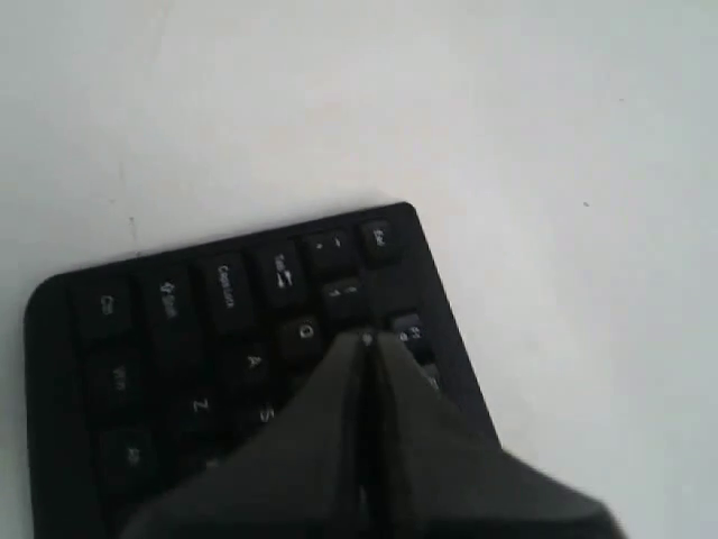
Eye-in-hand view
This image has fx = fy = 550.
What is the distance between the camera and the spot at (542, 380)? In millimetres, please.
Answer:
219mm
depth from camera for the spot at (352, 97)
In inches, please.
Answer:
9.7in
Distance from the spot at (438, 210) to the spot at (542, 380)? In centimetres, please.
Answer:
8.0cm
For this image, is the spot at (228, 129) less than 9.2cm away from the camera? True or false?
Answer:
false
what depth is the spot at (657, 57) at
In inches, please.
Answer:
11.7in
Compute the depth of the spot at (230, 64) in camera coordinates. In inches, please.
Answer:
9.4in
